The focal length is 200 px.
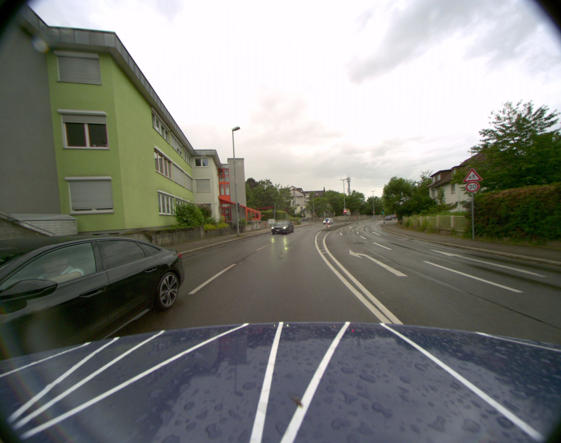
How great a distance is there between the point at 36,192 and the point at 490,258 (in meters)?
19.3

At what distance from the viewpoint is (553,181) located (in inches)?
437

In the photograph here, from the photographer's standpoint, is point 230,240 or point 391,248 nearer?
point 391,248

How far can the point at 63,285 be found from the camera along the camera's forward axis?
2391 millimetres

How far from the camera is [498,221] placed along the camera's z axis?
33.5 feet

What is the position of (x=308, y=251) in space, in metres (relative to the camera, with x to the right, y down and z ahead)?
(1.45, 1.51, 10.65)

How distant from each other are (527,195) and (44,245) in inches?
754

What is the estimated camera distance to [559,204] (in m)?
7.44

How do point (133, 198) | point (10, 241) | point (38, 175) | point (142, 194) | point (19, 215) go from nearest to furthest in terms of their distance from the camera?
point (10, 241) < point (19, 215) < point (38, 175) < point (133, 198) < point (142, 194)

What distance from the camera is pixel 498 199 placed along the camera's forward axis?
9905 mm

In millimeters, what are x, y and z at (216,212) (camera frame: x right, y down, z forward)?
(-8751, -1511, 26458)

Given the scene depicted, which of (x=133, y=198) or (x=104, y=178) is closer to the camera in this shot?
(x=104, y=178)

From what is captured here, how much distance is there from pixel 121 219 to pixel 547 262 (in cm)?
1738

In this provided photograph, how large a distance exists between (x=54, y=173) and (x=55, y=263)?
11562 mm

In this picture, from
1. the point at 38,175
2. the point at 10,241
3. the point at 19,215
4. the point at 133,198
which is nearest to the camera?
the point at 10,241

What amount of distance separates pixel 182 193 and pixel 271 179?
46.8m

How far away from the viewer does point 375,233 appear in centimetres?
2118

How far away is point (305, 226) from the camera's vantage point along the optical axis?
4165 cm

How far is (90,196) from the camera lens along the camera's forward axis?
9851 mm

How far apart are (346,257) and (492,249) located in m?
6.77

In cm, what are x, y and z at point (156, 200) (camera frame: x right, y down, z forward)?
(-906, -168, 1429)

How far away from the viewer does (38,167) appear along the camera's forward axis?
342 inches

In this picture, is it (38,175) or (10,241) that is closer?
(10,241)
